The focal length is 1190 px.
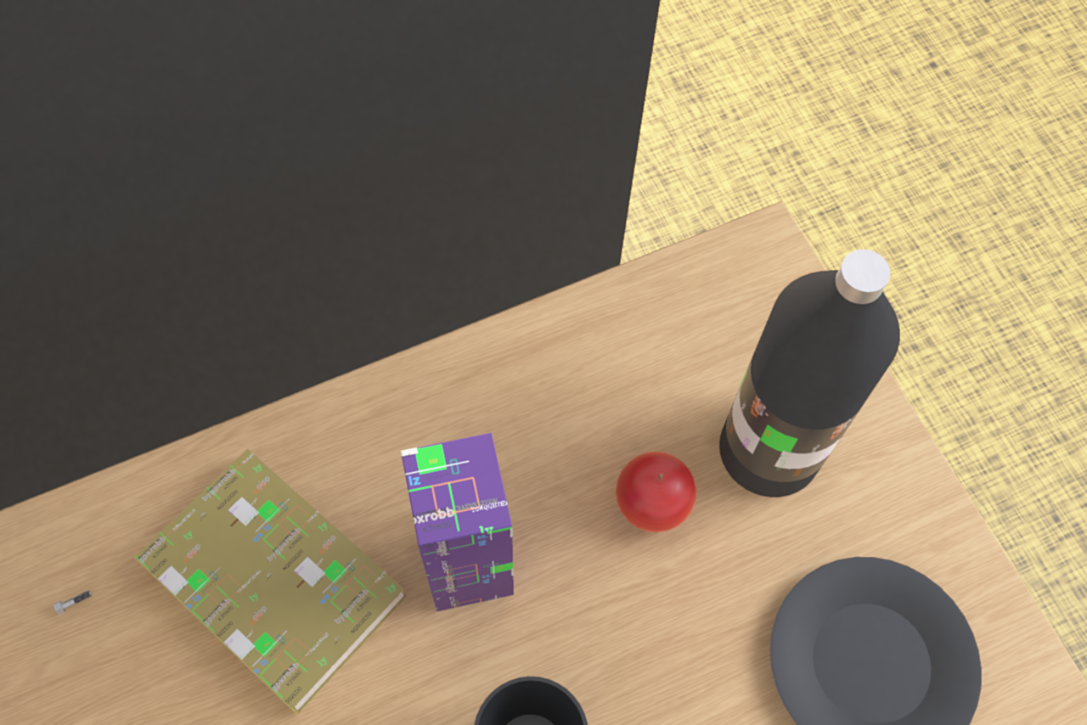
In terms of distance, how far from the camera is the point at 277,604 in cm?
92.9

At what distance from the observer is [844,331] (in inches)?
29.97

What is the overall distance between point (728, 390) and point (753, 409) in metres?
0.152

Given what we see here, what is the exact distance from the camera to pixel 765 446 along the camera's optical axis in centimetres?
91.3

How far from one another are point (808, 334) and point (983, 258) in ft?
4.054

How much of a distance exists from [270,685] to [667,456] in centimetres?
35.6

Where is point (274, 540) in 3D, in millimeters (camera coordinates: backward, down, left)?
(-950, 142, 215)

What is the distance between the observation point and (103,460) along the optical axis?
157.6cm

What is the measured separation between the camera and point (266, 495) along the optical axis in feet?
3.170

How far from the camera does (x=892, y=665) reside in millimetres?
937

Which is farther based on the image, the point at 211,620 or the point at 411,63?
the point at 411,63

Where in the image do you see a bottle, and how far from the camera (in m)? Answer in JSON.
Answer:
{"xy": [810, 375], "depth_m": 0.788}

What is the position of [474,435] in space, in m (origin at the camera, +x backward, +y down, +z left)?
(-1.018, 0.062, 0.059)

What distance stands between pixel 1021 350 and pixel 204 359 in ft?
3.945

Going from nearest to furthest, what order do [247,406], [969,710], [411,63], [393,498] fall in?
[969,710]
[393,498]
[411,63]
[247,406]

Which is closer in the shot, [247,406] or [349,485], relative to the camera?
[349,485]

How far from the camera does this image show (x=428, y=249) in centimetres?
146.9

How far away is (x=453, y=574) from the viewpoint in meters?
0.863

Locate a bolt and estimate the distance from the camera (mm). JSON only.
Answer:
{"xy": [70, 602], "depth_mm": 944}
